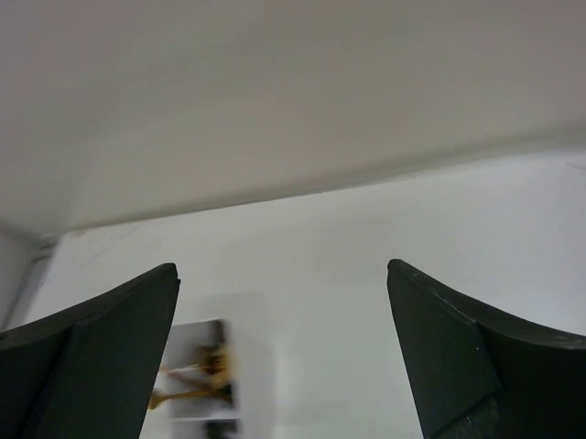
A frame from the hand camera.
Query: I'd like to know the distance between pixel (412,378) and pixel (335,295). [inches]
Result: 15.5 inches
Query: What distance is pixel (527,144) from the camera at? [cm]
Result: 51.7 centimetres
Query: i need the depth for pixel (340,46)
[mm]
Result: 391 millimetres
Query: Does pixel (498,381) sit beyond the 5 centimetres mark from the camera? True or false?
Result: true
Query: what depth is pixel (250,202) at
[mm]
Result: 684 millimetres
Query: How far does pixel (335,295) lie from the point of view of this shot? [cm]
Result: 50.8 centimetres
